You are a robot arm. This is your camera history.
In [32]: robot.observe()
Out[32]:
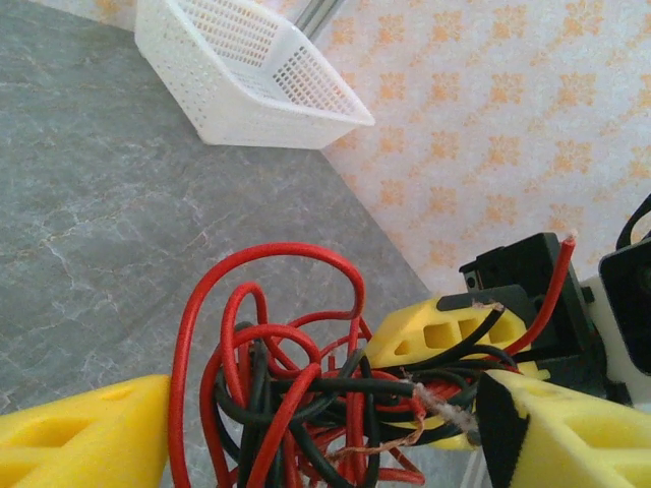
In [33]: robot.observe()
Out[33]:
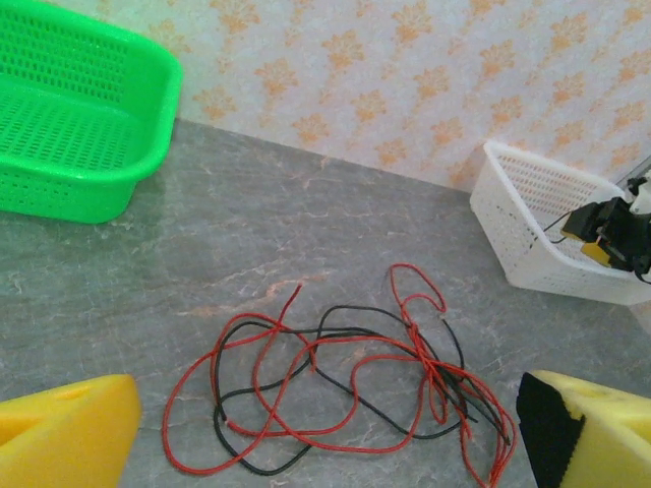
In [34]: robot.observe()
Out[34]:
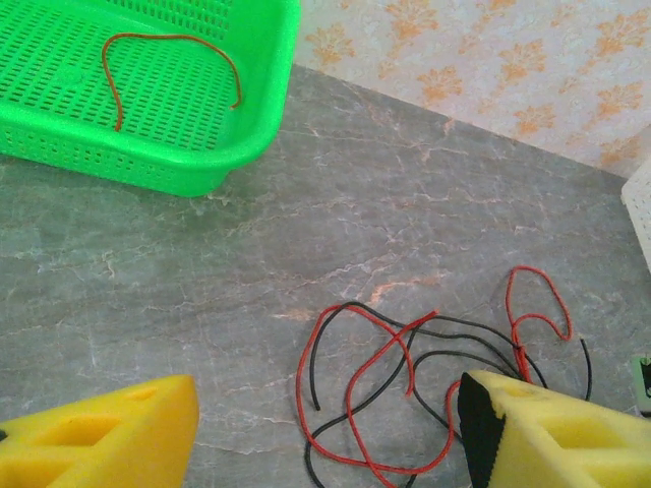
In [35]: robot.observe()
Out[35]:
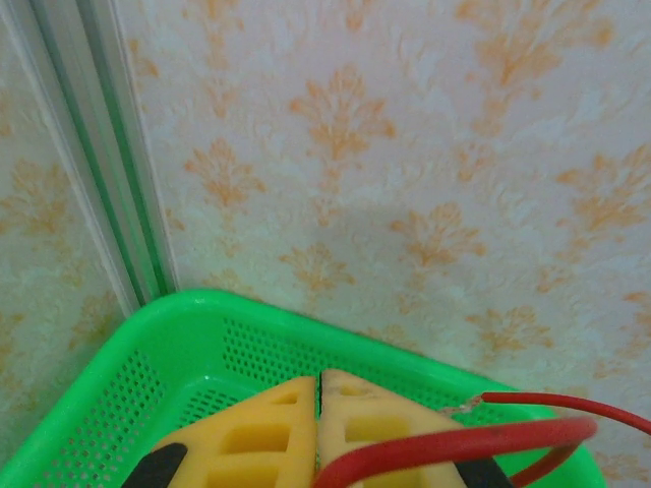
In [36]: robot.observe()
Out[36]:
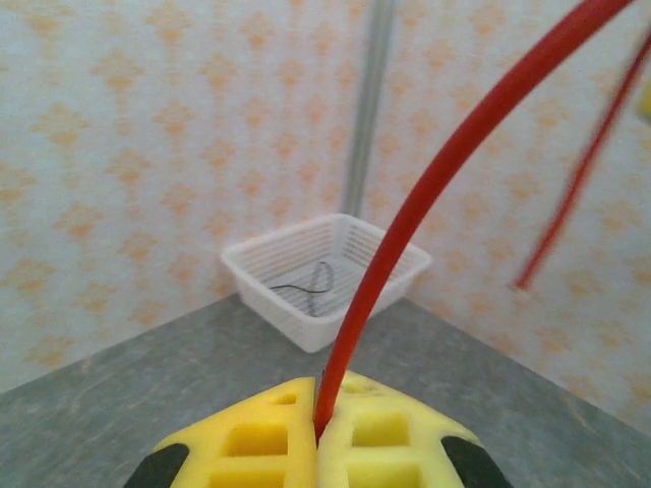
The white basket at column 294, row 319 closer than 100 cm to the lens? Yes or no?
yes
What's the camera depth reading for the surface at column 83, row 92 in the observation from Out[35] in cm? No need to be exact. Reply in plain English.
22 cm.
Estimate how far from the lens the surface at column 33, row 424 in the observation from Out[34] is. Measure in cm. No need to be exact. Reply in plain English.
Roughly 7 cm.
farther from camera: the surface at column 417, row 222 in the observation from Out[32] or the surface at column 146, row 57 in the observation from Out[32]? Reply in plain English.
The surface at column 417, row 222 in the observation from Out[32] is the more distant one.
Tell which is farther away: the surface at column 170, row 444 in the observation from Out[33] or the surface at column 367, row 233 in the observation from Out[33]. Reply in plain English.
I think the surface at column 367, row 233 in the observation from Out[33].
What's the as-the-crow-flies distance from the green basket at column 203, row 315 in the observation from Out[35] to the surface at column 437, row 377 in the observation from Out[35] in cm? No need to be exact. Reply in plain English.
They're about 20 cm apart.
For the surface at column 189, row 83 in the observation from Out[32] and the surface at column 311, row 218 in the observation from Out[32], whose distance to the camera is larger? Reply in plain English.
The surface at column 311, row 218 in the observation from Out[32] is farther.
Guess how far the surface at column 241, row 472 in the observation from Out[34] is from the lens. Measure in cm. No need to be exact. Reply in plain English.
27 cm.
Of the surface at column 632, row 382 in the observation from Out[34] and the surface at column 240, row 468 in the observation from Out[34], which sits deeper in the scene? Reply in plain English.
The surface at column 632, row 382 in the observation from Out[34], by depth.
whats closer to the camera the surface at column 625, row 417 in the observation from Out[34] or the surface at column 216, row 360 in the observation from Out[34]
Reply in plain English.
The surface at column 625, row 417 in the observation from Out[34], it seems.
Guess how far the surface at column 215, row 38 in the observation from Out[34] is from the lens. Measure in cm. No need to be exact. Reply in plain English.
43 cm or so.
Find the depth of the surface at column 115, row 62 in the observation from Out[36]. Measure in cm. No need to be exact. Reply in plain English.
The depth is 48 cm.
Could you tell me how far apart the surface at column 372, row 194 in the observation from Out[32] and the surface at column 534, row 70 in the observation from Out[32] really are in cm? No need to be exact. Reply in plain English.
About 32 cm apart.
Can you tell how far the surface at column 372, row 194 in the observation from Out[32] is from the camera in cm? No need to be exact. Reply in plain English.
The surface at column 372, row 194 in the observation from Out[32] sits about 76 cm away.
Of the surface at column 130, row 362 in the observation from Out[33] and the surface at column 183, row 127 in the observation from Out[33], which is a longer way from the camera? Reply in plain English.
The surface at column 183, row 127 in the observation from Out[33].
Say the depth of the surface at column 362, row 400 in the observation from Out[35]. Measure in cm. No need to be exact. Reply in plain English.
Roughly 8 cm from the viewpoint.
